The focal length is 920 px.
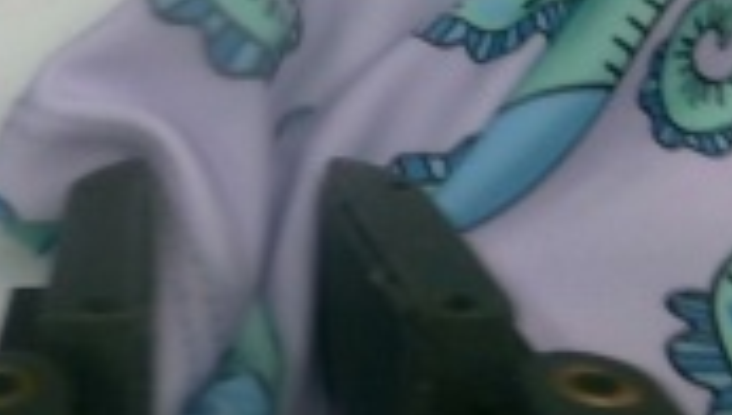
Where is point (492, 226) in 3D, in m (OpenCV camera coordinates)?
(0.014, 0.002, 0.116)

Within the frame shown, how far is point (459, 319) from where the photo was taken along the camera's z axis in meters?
0.077

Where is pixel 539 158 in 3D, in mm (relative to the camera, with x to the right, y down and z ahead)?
(20, -6, 121)

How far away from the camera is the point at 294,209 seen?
10.0cm

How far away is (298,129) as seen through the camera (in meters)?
0.111

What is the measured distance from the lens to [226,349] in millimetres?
96

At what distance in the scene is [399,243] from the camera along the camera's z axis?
0.088 m

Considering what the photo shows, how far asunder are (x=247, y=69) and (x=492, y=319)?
45 millimetres

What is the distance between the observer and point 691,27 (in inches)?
5.08

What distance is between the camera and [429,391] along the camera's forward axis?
7.6 centimetres

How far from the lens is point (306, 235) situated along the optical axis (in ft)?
0.326

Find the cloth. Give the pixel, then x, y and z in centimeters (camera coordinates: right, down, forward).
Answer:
(615, 14), at (3.0, -2.4, 12.5)
